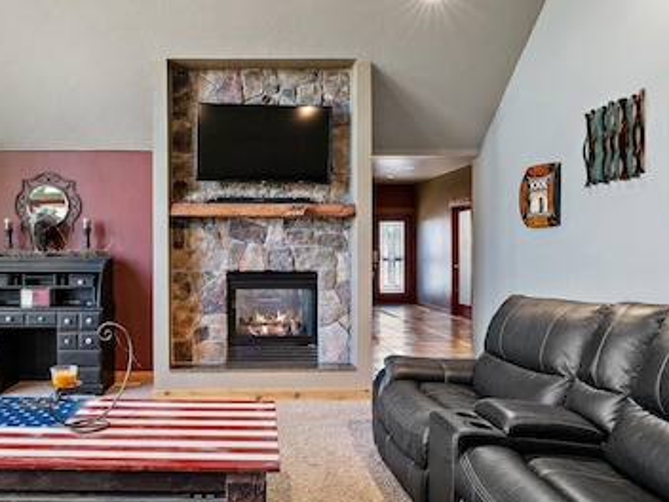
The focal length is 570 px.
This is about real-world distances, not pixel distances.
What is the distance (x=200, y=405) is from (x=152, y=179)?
273 cm

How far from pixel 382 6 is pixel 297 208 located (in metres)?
1.64

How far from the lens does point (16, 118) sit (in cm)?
466

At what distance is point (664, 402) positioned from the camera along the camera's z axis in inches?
86.1

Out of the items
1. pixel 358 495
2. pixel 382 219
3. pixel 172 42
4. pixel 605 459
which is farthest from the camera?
pixel 382 219

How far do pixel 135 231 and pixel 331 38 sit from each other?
240 centimetres

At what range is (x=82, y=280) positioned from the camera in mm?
4645

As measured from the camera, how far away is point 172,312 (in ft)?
15.8

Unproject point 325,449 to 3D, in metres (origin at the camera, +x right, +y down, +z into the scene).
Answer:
(-0.07, 1.21, 3.51)

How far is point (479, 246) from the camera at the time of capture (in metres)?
5.71

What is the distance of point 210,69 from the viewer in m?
4.80

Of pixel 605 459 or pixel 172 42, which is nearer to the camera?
pixel 605 459

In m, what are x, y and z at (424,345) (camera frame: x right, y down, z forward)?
(1.06, 1.17, 7.42)

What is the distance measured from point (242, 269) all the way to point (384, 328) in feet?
14.4

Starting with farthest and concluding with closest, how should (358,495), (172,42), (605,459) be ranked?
(172,42) → (358,495) → (605,459)

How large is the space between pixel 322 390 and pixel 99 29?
3363 millimetres

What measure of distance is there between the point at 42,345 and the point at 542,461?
431 centimetres

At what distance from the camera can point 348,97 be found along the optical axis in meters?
5.03

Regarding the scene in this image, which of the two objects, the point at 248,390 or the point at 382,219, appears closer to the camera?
the point at 248,390

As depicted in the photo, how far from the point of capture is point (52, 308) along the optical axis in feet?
14.4

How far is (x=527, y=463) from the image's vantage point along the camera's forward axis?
7.43ft

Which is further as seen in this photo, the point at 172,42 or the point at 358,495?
the point at 172,42

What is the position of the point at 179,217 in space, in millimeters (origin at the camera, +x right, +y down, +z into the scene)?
(-1359, -290, 4803)
